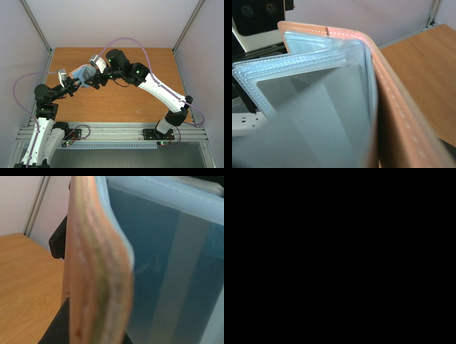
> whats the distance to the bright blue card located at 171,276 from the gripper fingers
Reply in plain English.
Approximately 3.7 centimetres.
